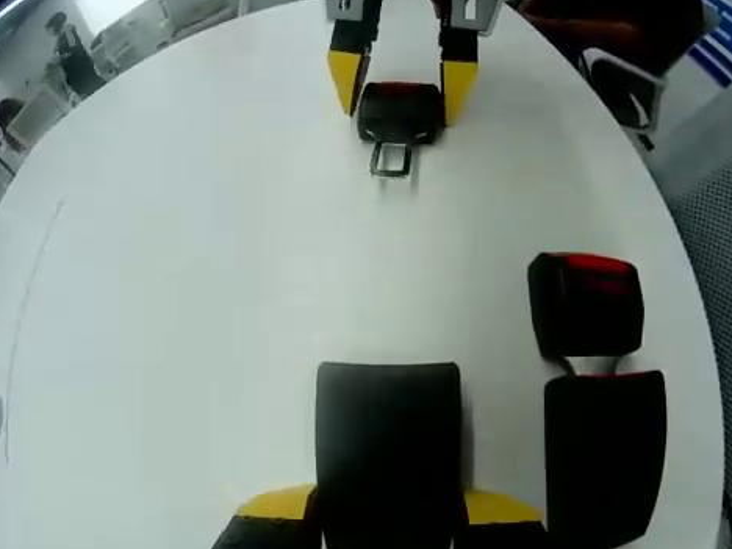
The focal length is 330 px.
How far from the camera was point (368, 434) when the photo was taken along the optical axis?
95 mm

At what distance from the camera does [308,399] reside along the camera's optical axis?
127 millimetres

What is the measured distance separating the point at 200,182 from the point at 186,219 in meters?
0.030

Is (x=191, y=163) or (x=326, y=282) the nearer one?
(x=326, y=282)

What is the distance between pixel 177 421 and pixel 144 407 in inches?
0.96

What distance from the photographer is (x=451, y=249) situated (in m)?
0.151

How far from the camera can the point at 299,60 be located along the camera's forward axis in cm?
26.2

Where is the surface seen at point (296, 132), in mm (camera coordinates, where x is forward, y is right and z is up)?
(204, -46, 96)

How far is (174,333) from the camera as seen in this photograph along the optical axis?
0.484 ft

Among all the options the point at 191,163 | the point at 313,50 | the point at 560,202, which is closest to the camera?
the point at 560,202

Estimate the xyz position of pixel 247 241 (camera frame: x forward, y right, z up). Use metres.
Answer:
(0.166, -0.061, 0.019)

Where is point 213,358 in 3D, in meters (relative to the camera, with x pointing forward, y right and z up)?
(0.139, -0.071, -0.037)

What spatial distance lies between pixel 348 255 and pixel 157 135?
0.768 ft

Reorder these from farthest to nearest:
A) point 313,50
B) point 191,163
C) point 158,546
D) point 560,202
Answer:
1. point 313,50
2. point 191,163
3. point 560,202
4. point 158,546

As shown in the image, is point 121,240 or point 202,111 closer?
point 121,240

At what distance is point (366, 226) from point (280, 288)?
0.051 meters

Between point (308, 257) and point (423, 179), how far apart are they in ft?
0.241

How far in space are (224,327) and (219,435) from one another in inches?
1.97

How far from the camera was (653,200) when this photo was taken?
0.158m

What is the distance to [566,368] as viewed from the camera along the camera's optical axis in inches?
4.77

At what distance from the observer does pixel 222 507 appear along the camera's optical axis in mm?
108

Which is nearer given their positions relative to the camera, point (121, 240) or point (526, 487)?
point (526, 487)

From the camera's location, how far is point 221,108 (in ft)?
0.779
